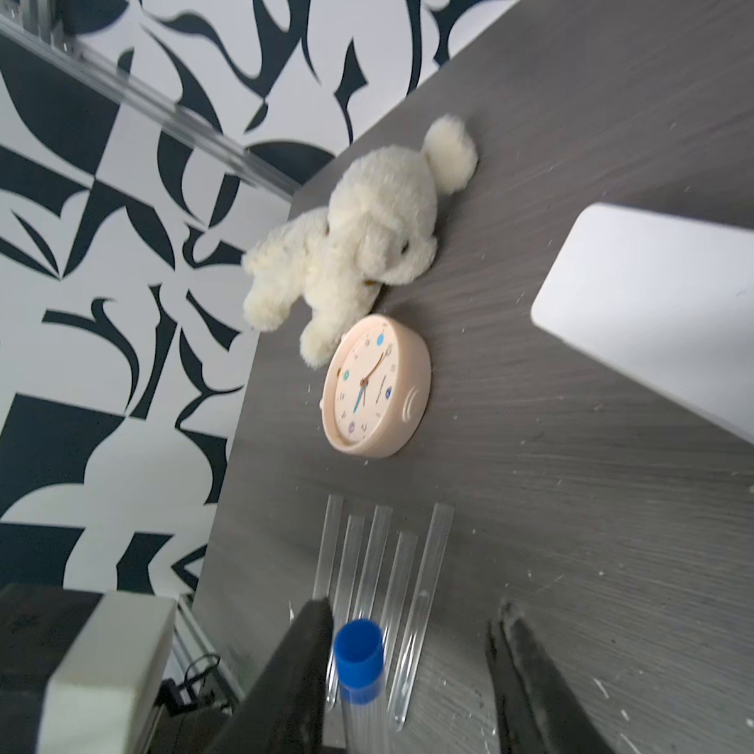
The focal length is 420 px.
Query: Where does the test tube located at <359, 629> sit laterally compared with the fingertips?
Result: From here, 1.5 cm to the left.
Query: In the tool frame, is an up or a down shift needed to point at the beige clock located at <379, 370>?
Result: In the gripper's own frame, pointing straight at the beige clock located at <379, 370> requires the gripper to move down.
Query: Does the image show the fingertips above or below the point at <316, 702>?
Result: In the image, the fingertips are above the point at <316, 702>.
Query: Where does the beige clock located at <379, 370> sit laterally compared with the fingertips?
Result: From here, 4.3 cm to the left.
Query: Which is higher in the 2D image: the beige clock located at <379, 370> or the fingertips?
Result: In the 2D image, the beige clock located at <379, 370> appears higher than the fingertips.
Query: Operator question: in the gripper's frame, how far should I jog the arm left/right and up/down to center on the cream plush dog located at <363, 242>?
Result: It's 5.4 cm to the left and 2.7 cm up.
